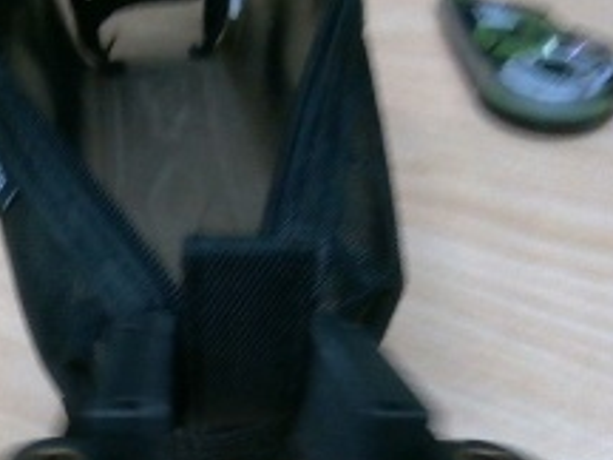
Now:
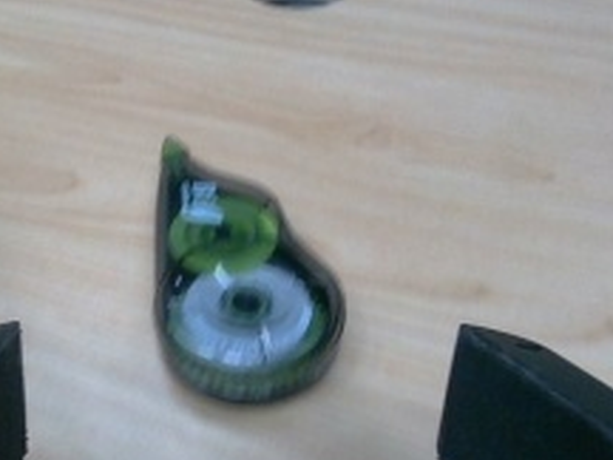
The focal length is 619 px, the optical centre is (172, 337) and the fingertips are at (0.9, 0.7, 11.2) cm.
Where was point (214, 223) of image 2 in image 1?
[508, 29]
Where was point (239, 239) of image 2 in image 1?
[532, 36]
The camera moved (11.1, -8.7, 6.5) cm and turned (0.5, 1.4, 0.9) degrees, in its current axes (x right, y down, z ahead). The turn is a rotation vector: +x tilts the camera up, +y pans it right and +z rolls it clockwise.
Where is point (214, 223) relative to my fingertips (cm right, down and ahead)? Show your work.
Match in image 1: (508, 29)
Lens distortion: small
Corrected for the turn = (508, 29) rotated by (-0.5, -1.4, -0.9) degrees = (483, 35)
Disparity in x = 483 − 214 = 269 px
Pixels from centre = 483 − 172 = 311 px
Depth = (focal length × move right − pixels from centre × move ahead) ÷ disparity = (619 × 11.1 − 311 × 6.5) ÷ 269 = (6870.9 − 2021.5) ÷ 269 = 4849.4 ÷ 269 = 18.0 cm
Right of the camera = (x − centre x) × depth ÷ focal length = (214 − 172) × 18.0 ÷ 619 = 1.2 cm
Down from the camera = (y − centre y) × depth ÷ focal length = (223 − 337) × 18.0 ÷ 619 = -3.3 cm
From the fingertips = (right, down, depth) − fingertips = (1.2, -3.3, 18.0) − (0.9, 0.7, 11.2) = (0.3, -4.0, 6.8) cm
Between the fingers? no
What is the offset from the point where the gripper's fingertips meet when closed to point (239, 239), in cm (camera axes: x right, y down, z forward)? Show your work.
Match in image 1: (532, 36)
Lens distortion: small
Corrected for the turn = (532, 36) rotated by (-0.5, -1.4, -0.9) degrees = (506, 41)
Disparity in x = 506 − 239 = 267 px
Pixels from centre = 506 − 172 = 334 px
Depth = (focal length × move right − pixels from centre × move ahead) ÷ disparity = (619 × 11.1 − 334 × 6.5) ÷ 267 = (6870.9 − 2171) ÷ 267 = 4699.9 ÷ 267 = 17.6 cm
Right of the camera = (x − centre x) × depth ÷ focal length = (239 − 172) × 17.6 ÷ 619 = 1.9 cm
Down from the camera = (y − centre y) × depth ÷ focal length = (239 − 337) × 17.6 ÷ 619 = -2.8 cm
From the fingertips = (right, down, depth) − fingertips = (1.9, -2.8, 17.6) − (0.9, 0.7, 11.2) = (1.0, -3.5, 6.4) cm
Between the fingers? no
